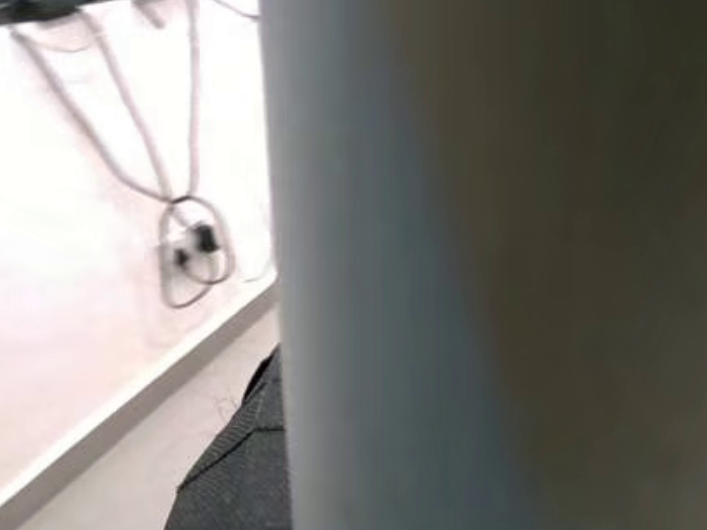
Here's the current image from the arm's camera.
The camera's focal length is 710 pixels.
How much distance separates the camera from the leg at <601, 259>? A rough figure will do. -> Roughly 0.04 metres
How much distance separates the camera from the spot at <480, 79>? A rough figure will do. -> Roughly 0.04 metres
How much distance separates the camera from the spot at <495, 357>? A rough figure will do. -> Roughly 0.05 metres
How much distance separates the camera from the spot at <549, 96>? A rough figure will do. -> Roughly 0.04 metres
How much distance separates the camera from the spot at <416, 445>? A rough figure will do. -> Roughly 0.05 metres
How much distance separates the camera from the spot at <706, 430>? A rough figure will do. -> Roughly 0.05 metres
